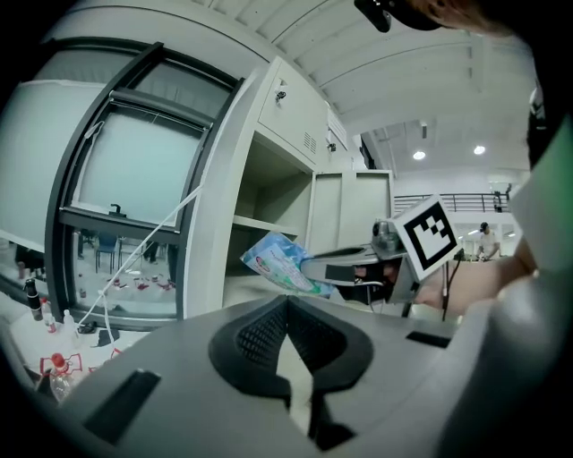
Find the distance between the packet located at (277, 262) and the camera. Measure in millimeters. 189 mm
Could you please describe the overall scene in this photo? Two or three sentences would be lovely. This is a wide-angle, fisheye view from a gripper, whose dark jaws appear at the bottom, inside a bright room with a white ceiling. A pale locker-style cabinet stands open in the middle, with a shiny blue packet at it and another gripper device bearing a black-and-white square marker close by. On the left are dark-framed windows and a white surface with bottles on it.
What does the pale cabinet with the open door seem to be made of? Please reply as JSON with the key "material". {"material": "painted metal"}
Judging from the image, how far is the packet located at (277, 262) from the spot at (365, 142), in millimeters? 5542 mm
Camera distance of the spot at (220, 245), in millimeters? 244 mm
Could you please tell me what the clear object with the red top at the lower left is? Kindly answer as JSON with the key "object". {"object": "bottle"}
